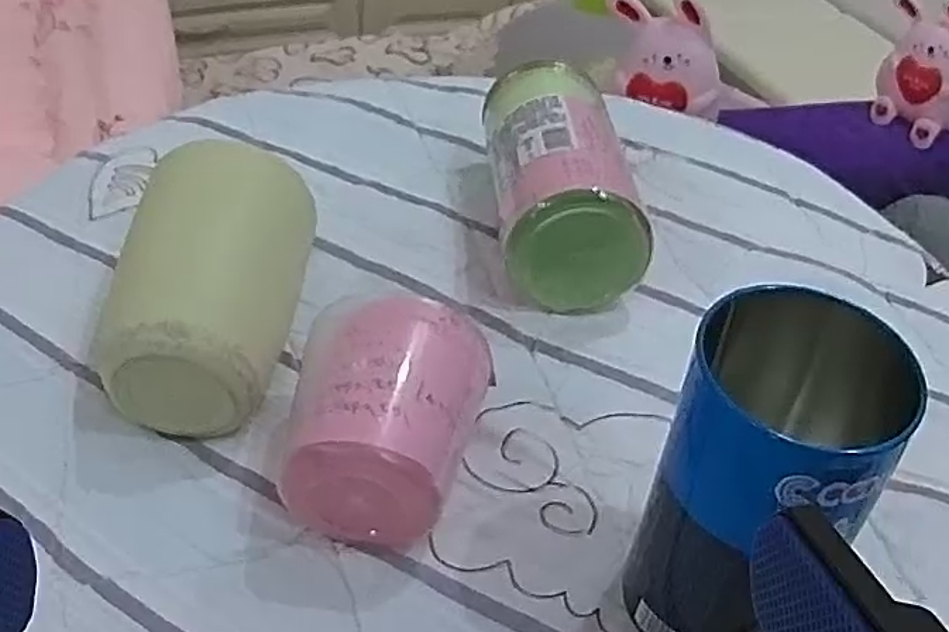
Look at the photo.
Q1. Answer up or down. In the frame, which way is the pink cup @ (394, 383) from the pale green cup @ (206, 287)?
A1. Down

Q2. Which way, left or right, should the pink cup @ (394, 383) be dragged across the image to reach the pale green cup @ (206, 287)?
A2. Left

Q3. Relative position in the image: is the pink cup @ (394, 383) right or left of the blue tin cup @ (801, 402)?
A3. Left

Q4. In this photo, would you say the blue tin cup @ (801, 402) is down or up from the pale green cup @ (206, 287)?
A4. Down

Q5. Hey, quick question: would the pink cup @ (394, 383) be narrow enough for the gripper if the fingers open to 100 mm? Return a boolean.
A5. True

